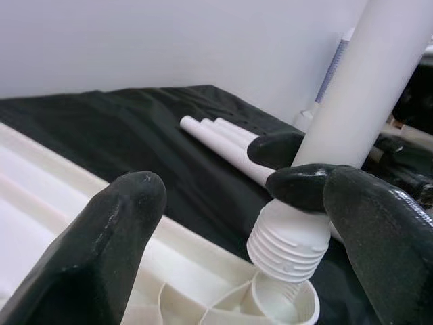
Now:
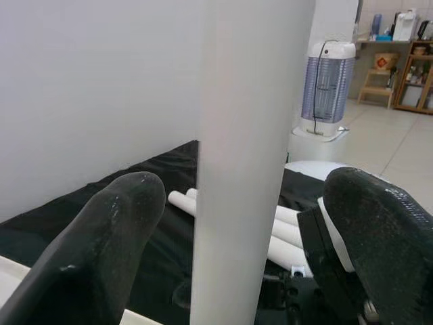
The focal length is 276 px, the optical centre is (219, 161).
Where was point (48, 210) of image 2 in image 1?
[42, 105]
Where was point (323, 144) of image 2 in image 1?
hidden
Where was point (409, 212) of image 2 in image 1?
on the gripper
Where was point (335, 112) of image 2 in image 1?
hidden
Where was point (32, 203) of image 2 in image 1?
[27, 91]
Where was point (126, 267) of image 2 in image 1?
on the gripper
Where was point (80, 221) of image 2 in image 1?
on the gripper
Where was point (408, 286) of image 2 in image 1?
on the gripper
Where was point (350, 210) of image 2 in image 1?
on the gripper
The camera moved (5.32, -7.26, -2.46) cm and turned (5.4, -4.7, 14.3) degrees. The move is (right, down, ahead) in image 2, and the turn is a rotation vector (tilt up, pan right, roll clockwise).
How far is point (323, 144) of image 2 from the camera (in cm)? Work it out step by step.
In image 1: hidden, so can't triangulate
Depth ~ 109.9 cm
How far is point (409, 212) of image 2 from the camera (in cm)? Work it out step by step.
In image 1: it moves with the camera, so can't triangulate
Depth ~ 6.6 cm
